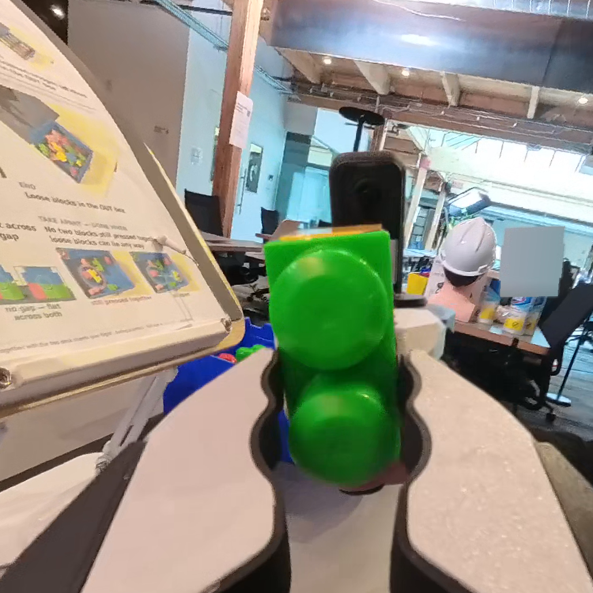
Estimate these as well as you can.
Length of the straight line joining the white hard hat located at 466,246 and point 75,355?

65.5 inches

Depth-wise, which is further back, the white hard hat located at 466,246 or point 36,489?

the white hard hat located at 466,246

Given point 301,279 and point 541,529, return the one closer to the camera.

point 541,529

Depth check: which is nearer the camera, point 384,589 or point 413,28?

point 384,589

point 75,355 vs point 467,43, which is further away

point 467,43

